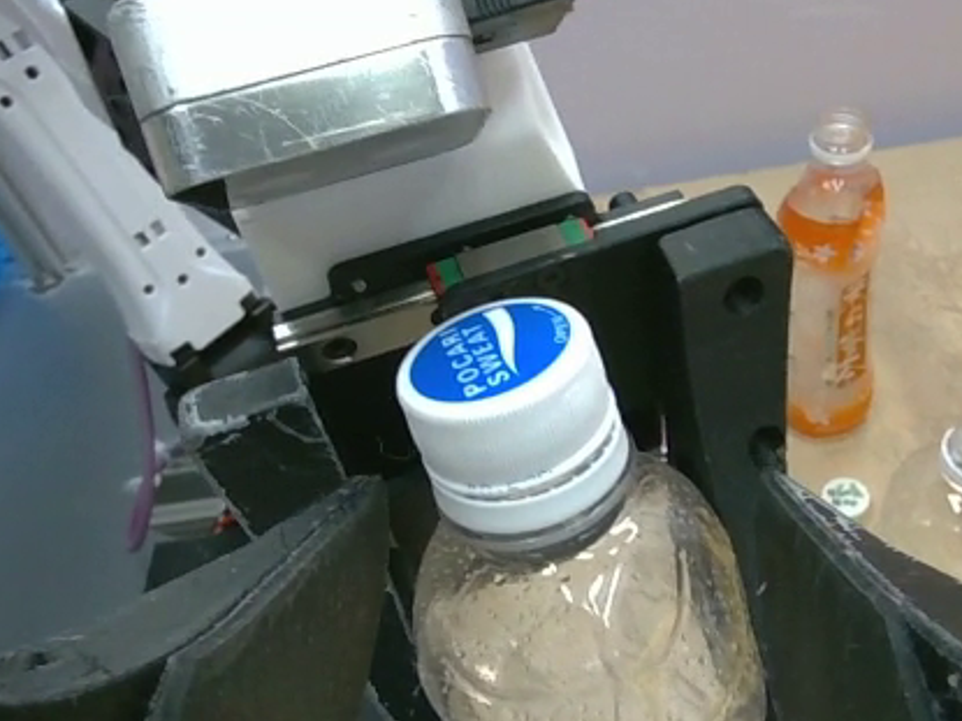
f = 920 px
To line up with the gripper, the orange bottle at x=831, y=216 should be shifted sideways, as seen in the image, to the left.
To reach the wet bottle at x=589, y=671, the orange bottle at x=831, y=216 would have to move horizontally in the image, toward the left.
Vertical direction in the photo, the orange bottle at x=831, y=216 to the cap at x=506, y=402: down.
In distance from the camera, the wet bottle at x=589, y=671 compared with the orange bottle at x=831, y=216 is closer.
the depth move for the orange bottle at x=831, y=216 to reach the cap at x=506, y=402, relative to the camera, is closer
